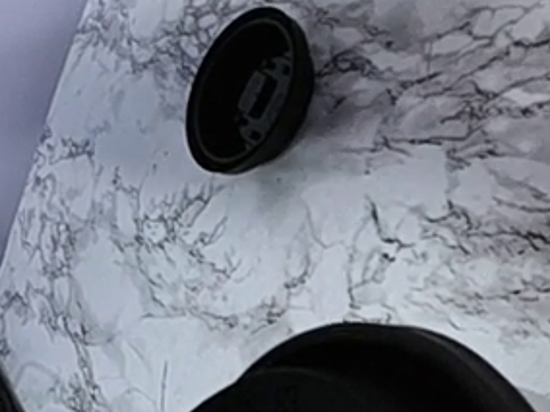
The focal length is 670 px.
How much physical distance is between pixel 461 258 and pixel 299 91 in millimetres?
121

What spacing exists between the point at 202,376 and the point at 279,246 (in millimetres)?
82

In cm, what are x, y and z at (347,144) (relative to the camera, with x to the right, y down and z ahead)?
(3.2, -2.7, 29.5)

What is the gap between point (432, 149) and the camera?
0.25 m

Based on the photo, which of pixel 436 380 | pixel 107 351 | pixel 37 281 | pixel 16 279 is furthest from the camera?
pixel 16 279

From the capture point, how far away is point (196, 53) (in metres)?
0.44

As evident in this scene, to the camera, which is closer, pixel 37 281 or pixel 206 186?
pixel 206 186

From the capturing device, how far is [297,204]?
1.020 feet

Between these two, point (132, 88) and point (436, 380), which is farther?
point (132, 88)

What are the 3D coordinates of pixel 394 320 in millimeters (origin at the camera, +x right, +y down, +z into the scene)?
(45, 42, 245)

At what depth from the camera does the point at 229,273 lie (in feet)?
1.11

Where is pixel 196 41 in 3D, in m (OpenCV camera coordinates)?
(-0.052, -0.112, 0.444)

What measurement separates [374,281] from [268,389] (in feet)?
0.53

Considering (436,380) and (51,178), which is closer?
(436,380)

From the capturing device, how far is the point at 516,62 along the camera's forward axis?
0.23 metres

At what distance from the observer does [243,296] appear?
0.32 meters

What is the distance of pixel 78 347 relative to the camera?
468 millimetres

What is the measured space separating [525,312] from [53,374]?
0.40m

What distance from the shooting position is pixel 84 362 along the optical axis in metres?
0.45

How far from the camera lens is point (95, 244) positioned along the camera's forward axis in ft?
1.60

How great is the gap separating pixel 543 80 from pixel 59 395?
1.343 ft

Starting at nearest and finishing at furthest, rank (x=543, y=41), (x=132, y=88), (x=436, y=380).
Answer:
(x=436, y=380) → (x=543, y=41) → (x=132, y=88)

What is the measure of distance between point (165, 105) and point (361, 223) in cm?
22.6
